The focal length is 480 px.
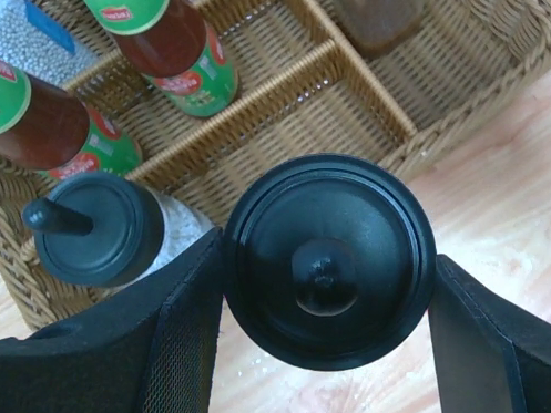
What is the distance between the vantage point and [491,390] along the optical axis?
7.8 centimetres

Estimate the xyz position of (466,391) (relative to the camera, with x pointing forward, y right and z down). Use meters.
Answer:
(0.094, 0.039, 0.038)

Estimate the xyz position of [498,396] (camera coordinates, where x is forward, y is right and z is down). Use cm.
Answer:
(7.5, 3.7, 3.2)

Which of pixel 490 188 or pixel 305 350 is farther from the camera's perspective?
pixel 490 188

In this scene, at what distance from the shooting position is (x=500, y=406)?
74 mm

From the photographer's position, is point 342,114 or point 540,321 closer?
point 540,321

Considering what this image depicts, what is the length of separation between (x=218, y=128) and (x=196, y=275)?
0.237 meters

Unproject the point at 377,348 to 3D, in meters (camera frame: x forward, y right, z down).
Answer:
(0.125, 0.027, 0.038)

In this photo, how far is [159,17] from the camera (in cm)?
26.2

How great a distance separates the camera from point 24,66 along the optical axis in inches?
13.45

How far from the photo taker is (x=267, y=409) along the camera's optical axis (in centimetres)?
34.2

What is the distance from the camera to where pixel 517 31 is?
0.318 metres

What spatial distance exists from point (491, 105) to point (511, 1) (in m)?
0.086

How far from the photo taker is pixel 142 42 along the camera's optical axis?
10.67 inches

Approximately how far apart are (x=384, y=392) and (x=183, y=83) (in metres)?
0.247

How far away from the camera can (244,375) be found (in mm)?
350

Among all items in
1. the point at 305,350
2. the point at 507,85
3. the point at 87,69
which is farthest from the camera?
the point at 87,69

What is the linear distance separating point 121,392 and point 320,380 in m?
0.302

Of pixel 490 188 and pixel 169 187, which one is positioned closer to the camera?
pixel 490 188

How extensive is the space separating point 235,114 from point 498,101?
172 mm

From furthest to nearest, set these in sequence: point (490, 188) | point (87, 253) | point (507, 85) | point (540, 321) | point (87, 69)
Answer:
point (87, 69) > point (490, 188) > point (507, 85) > point (87, 253) > point (540, 321)

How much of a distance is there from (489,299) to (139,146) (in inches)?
12.70

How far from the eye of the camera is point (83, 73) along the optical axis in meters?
0.357
